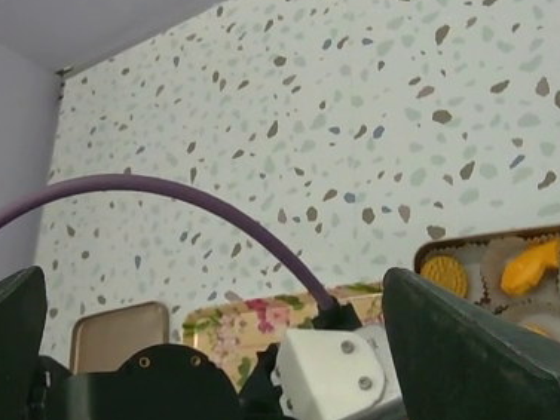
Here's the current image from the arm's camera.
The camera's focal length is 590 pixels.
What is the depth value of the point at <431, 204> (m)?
Depth: 0.614 meters.
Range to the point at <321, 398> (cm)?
26.4 centimeters or so.
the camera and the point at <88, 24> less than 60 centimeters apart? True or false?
False.
